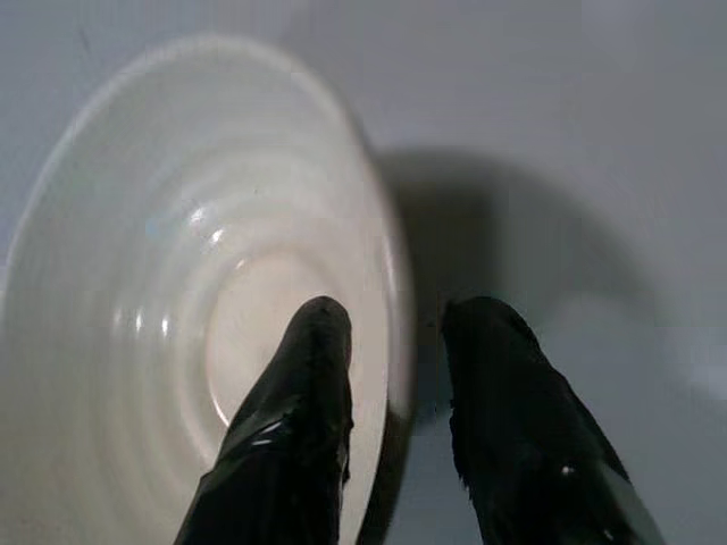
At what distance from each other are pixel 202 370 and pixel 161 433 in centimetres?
2.6

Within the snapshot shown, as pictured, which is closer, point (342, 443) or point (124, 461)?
point (342, 443)

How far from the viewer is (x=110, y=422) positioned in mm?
161

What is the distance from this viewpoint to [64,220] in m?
0.155

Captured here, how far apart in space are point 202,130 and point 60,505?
5.04 inches

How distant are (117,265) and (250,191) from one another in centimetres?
5.8

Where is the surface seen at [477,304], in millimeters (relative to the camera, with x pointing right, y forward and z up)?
(21, 87, -7)

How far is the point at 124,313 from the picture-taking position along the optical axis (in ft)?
0.542

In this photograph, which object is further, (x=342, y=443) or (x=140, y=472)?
(x=140, y=472)

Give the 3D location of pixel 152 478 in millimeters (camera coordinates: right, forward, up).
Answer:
(-72, 156, -72)

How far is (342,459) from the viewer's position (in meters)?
0.069

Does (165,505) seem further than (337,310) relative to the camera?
Yes

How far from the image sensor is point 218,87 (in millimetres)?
131

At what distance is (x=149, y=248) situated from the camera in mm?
163

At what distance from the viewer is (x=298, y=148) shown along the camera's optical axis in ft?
0.460

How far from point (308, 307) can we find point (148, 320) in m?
0.103

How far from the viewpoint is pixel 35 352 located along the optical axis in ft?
0.512

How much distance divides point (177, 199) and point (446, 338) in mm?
112

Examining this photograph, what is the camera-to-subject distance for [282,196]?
145 millimetres

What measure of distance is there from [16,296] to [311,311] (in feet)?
0.414

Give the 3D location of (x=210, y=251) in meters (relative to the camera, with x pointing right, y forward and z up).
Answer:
(-0.053, 0.160, 0.006)
